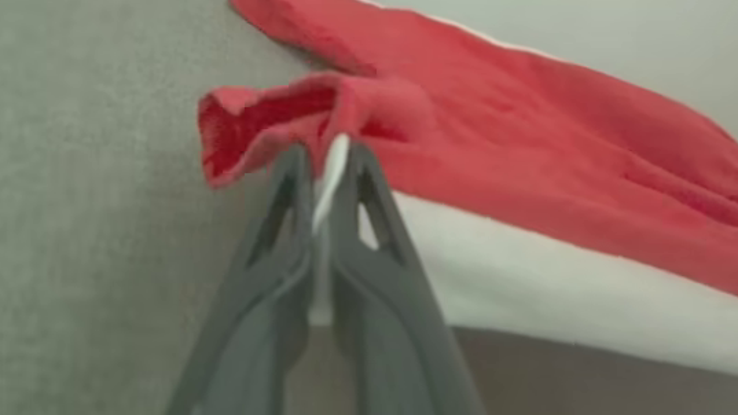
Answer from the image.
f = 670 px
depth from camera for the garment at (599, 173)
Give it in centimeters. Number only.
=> 28.5
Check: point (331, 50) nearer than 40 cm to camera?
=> yep
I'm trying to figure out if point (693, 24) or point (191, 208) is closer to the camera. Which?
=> point (191, 208)
